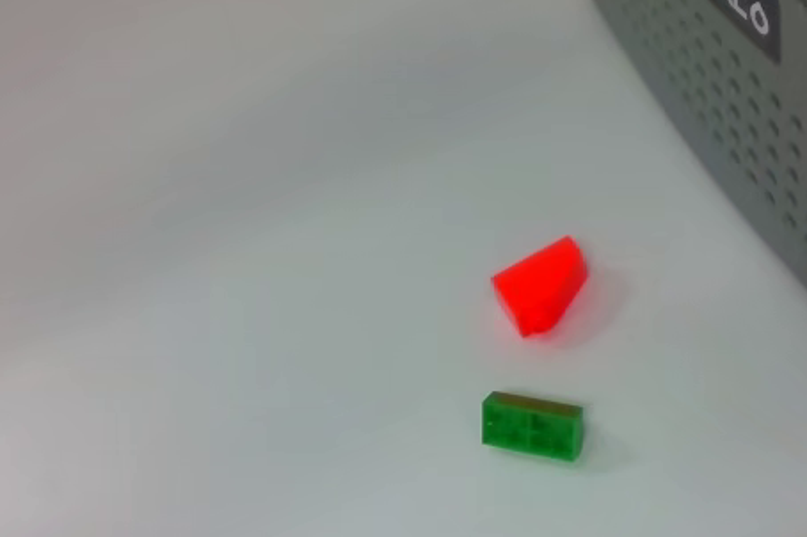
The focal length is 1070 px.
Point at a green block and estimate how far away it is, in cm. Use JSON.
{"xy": [518, 424], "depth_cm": 34.5}
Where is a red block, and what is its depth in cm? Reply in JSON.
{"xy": [537, 290], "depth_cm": 36.5}
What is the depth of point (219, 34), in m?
0.504
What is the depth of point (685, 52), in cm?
34.6
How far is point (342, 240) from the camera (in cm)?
41.9
